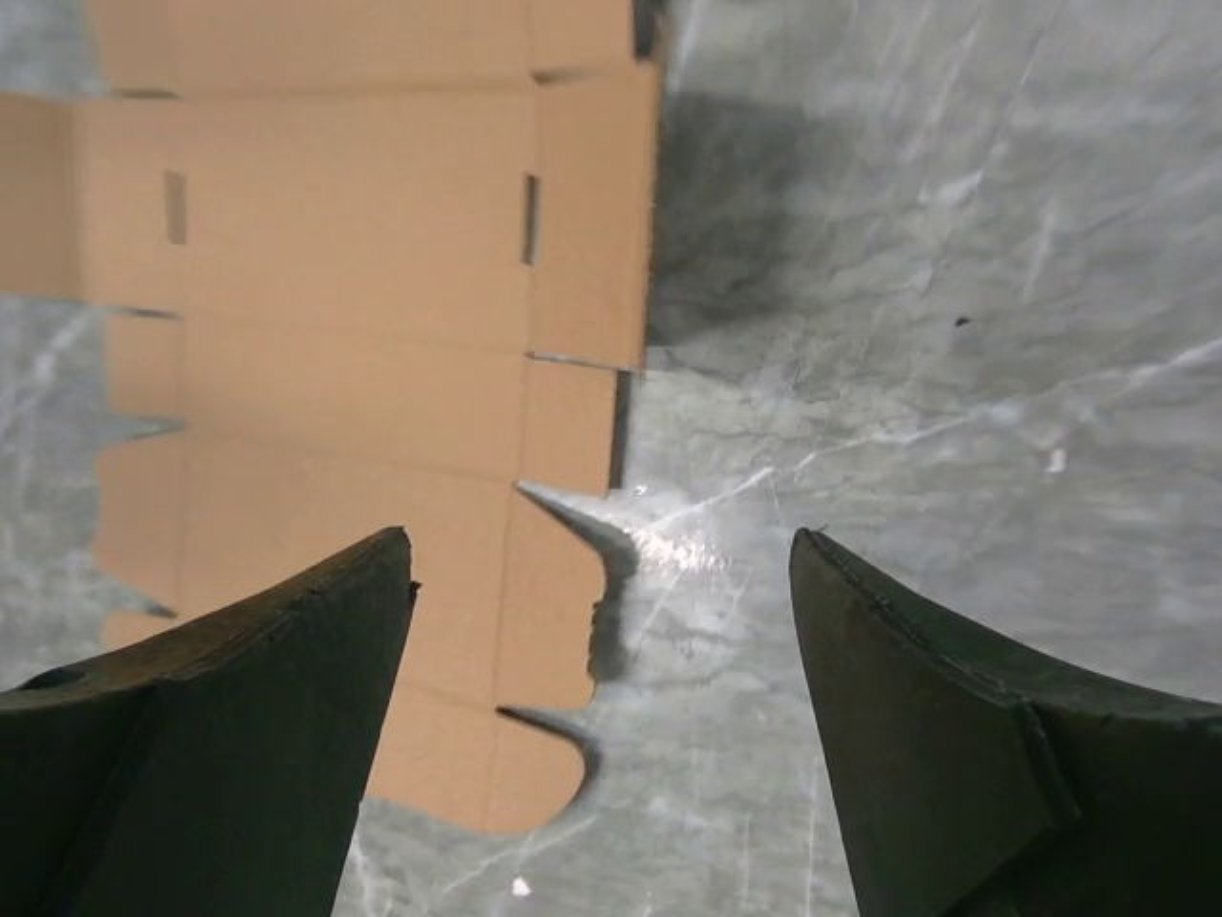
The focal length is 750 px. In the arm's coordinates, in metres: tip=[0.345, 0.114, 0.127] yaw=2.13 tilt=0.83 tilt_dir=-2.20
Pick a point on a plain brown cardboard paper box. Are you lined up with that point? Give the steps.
Plain brown cardboard paper box: at (384, 201)
Where the gripper would land if lowered vertically: (739, 471)
Error right in the picture ≈ -0.138 m
Error up in the picture ≈ 0.098 m
Picture right, in the arm's axes = (cos(yaw), sin(yaw)) = (cos(2.13), sin(2.13)) = (-0.531, 0.848)
Picture up, in the arm's axes = (-sin(yaw), cos(yaw)) = (-0.848, -0.531)
Move = error right × picture right + error up × picture up = -0.138 × (-0.531, 0.848) + 0.098 × (-0.848, -0.531) = (-0.010, -0.169) m
Goal = tip + move = (0.345, 0.114) + (-0.010, -0.169) = (0.335, -0.055) m
Length of the move = √((-0.010)² + (-0.169)²) = 0.169 m
Lined up (within 0.02 m)? 0.169 ≥ 0.02, so no
